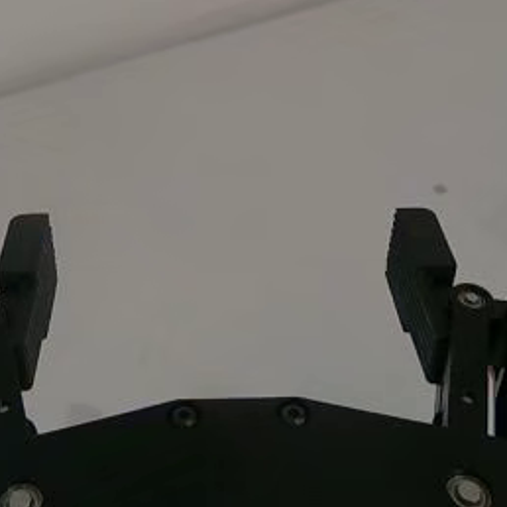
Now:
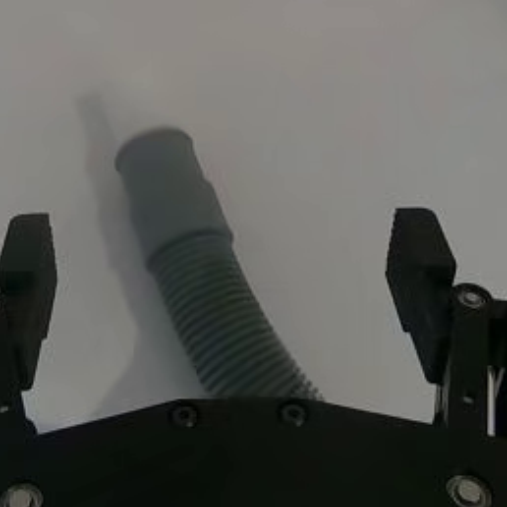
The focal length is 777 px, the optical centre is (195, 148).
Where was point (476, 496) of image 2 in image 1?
on the gripper
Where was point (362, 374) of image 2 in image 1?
out of view
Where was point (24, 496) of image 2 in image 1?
on the gripper
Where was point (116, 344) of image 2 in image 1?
out of view
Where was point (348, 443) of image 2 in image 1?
on the gripper
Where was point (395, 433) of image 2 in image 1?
on the gripper
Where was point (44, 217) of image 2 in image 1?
on the gripper
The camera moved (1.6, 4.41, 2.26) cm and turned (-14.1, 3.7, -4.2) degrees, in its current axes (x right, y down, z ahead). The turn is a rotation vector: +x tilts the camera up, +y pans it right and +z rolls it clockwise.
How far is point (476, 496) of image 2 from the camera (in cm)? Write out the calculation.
Match in image 1: it moves with the camera, so can't triangulate
Depth by eye ≈ 9.6 cm
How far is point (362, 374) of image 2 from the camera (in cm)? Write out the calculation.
Match in image 1: out of view, so can't triangulate
Depth by eye ≈ 21.5 cm
